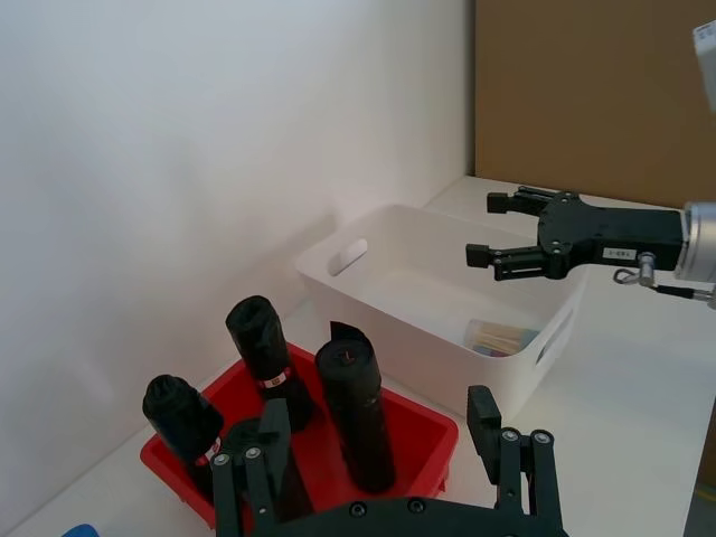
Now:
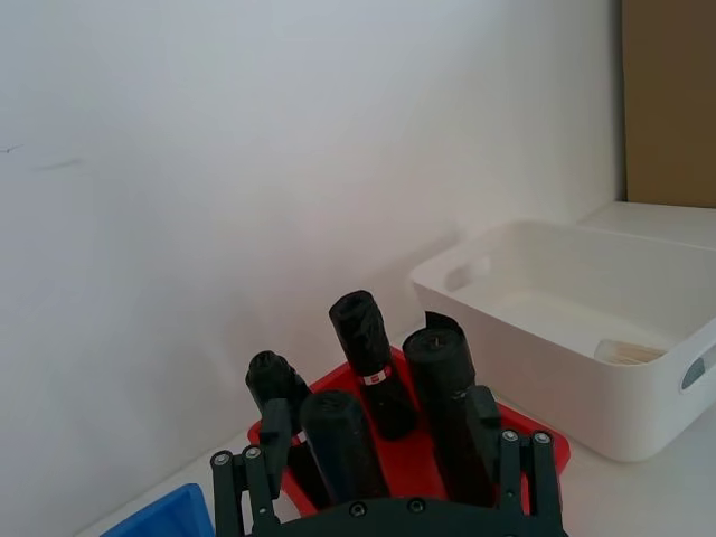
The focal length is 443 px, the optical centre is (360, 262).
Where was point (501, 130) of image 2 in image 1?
[374, 111]
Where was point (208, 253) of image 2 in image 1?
[67, 259]
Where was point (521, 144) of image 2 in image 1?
[391, 125]
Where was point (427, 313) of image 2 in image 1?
[332, 323]
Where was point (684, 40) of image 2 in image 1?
[523, 38]
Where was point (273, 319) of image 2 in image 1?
[150, 321]
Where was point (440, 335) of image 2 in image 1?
[349, 347]
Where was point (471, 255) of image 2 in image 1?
[351, 240]
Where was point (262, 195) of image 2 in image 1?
[129, 188]
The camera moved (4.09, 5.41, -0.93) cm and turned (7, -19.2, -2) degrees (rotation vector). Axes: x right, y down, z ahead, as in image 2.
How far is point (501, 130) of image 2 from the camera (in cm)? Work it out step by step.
Same point in image 1: (374, 111)
Lens distortion: small
Corrected for the turn = (374, 111) rotated by (-7, 19.2, 2) degrees = (532, 165)
Parallax in y = 165 - 130 = 35 px
Pixels from centre = 165 - 262 = -97 px
Depth = (focal length × move down - pixels from centre × move ahead) / parallax = (443 × 5.41 - (-97) × (-0.93)) / 35 = (2396.63 - 90.21) / 35 = 2306.42 / 35 = 65.9 cm
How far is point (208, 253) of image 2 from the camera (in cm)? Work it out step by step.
Same point in image 1: (67, 259)
Lens distortion: small
Corrected for the turn = (67, 259) rotated by (-7, 19.2, 2) degrees = (246, 304)
Parallax in y = 304 - 253 = 51 px
Pixels from centre = 304 - 262 = 42 px
Depth = (focal length × move down - pixels from centre × move ahead) / parallax = (443 × 5.41 - 42 × (-0.93)) / 51 = (2396.63 - (-39.06)) / 51 = 2435.69 / 51 = 47.8 cm
